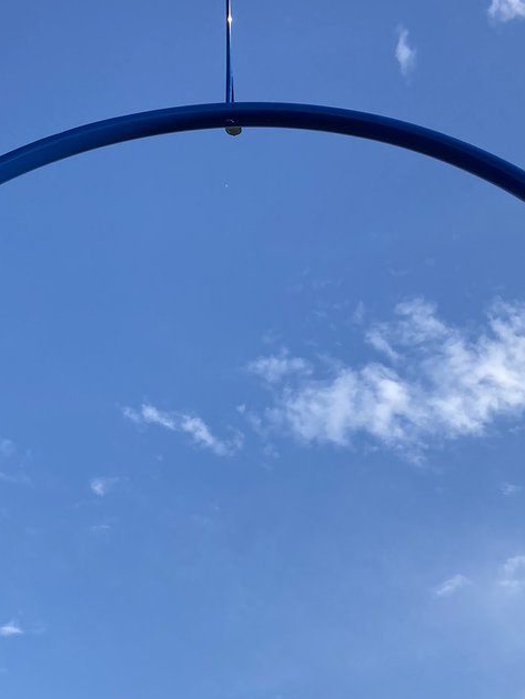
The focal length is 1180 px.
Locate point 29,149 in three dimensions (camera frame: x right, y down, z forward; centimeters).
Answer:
(-296, -253, 1515)

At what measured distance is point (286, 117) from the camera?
15.6m

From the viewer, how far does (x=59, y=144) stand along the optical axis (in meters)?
15.3

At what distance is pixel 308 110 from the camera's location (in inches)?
611

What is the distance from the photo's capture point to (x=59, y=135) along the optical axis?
15323 millimetres

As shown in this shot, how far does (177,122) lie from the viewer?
15.6m

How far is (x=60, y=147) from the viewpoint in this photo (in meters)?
15.3

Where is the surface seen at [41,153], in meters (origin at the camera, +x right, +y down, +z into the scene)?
(-2.81, -2.48, 15.21)

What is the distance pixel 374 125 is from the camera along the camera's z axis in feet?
50.8

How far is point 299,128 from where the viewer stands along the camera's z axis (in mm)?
15794

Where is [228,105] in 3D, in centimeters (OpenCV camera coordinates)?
(-45, -313, 1558)

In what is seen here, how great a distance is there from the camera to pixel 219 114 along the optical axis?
1554 centimetres
